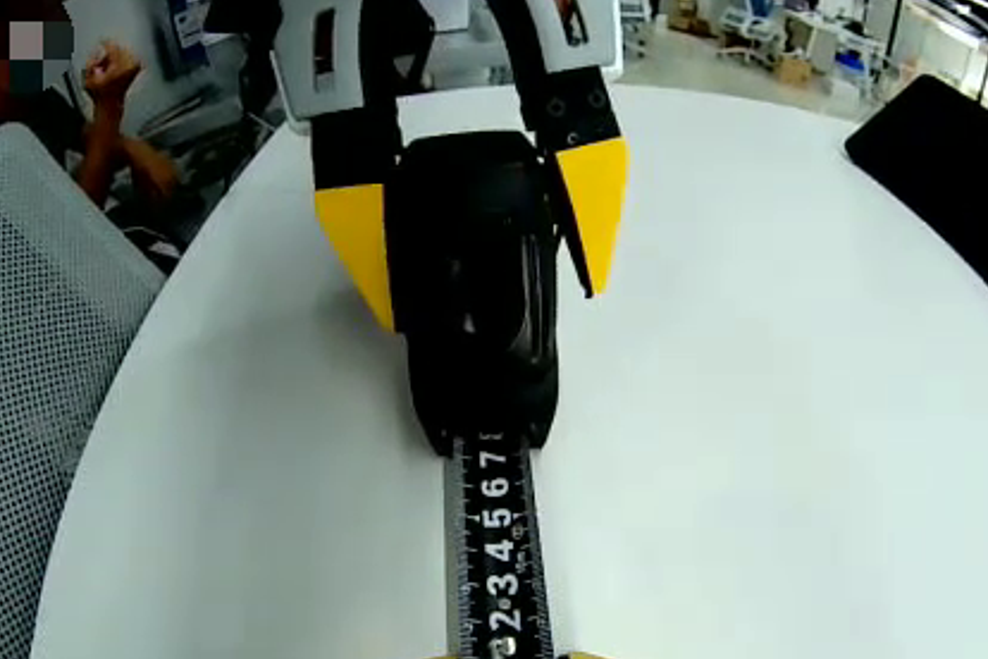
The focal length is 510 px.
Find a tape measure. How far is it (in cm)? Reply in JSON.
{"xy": [502, 626], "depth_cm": 12.1}
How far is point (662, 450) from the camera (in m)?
0.171
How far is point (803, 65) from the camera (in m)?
2.842
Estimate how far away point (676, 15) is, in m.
3.472
